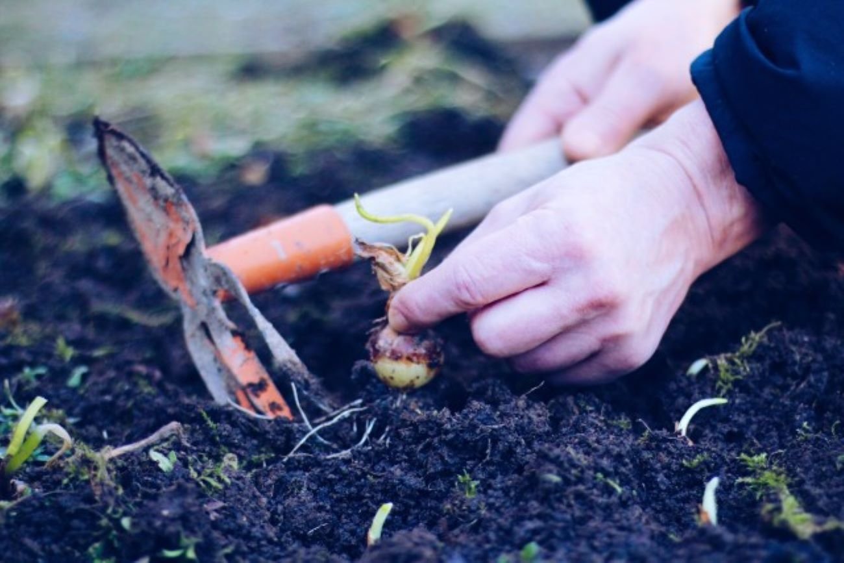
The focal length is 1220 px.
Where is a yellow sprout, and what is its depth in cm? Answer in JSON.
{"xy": [421, 239], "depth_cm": 63.6}
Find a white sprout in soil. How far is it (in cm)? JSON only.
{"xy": [694, 412], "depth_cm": 58.5}
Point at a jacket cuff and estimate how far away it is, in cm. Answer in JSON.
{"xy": [732, 132], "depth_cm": 59.9}
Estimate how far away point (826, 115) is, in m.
0.56
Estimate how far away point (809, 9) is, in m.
0.57
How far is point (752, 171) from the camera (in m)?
0.60
